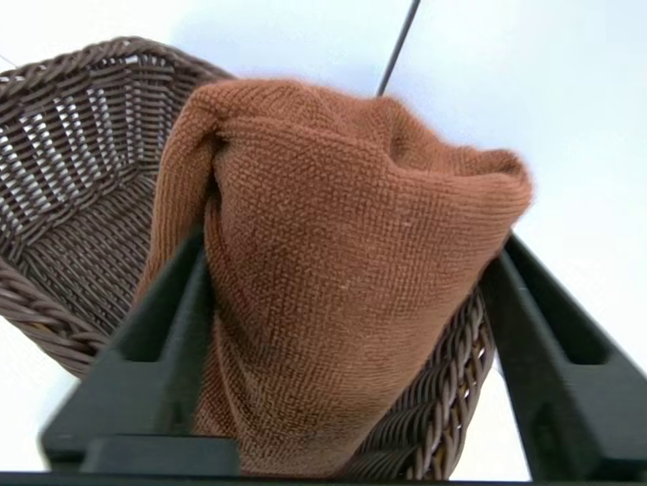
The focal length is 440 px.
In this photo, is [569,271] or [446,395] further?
[569,271]

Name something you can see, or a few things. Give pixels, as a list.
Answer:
- brown towel (337, 257)

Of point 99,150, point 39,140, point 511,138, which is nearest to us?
point 511,138

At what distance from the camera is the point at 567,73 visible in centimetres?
20.8

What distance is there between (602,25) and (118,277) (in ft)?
0.95

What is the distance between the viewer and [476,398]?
18.5 cm

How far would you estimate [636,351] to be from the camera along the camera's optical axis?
0.890 feet

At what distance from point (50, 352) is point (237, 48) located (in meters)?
0.22

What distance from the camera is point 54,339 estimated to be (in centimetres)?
15.5

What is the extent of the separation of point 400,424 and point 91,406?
0.501 feet

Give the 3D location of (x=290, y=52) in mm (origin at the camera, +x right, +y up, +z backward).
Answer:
(-21, 117, -270)

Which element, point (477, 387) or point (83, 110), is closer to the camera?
point (477, 387)

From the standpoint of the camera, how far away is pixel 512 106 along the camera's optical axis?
8.98 inches

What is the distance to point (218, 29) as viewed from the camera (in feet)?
0.94

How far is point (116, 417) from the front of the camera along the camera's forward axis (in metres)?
0.06

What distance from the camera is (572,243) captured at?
25.3 centimetres

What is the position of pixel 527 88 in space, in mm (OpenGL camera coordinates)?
(101, 76, -220)

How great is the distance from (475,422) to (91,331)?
252 mm
